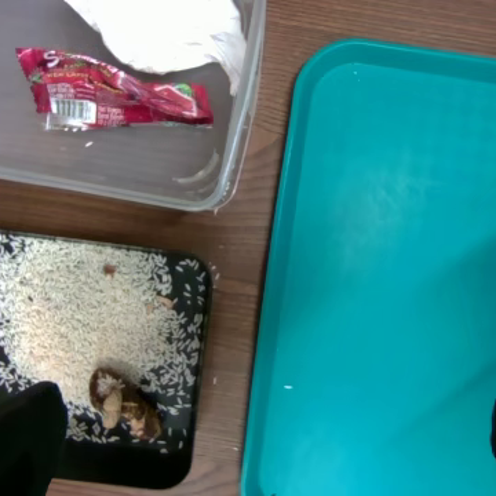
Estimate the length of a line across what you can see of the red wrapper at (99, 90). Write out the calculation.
Real size ≈ 13.0 cm
Edge pixels: (30, 87), (208, 96)
Size in pixels = √((208 − 30)² + (96 − 87)²) = 178 px
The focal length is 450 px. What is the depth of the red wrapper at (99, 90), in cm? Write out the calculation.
Depth = focal length × real size / size in pixels = 450 × 13.0 / 178 = 32.9 cm
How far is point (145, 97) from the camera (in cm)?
32.4
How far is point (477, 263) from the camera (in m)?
0.374
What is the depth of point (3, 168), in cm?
35.7
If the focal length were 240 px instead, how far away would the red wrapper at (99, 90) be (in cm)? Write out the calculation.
Depth = focal length × real size / size in pixels = 240 × 13.0 / 178 = 17.5 cm
